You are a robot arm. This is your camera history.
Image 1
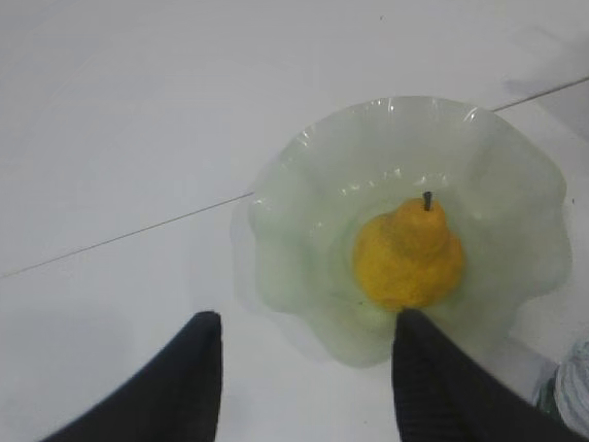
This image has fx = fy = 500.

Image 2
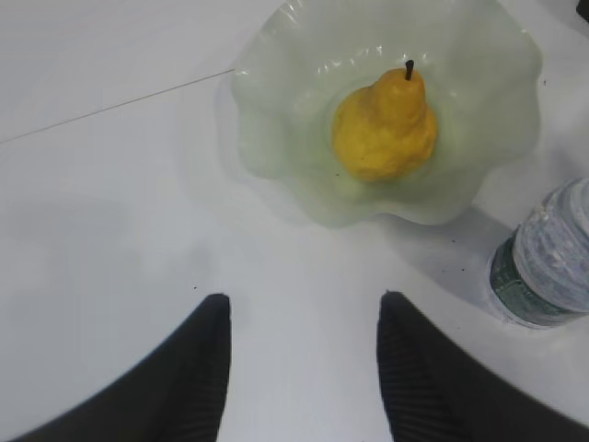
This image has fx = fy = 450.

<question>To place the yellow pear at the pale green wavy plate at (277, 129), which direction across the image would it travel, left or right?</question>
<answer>left</answer>
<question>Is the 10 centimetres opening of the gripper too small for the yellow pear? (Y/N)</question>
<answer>N</answer>
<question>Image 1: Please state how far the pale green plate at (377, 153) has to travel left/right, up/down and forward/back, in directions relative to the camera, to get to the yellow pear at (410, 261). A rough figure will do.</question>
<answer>right: 0 centimetres, then down: 8 centimetres, then back: 10 centimetres</answer>
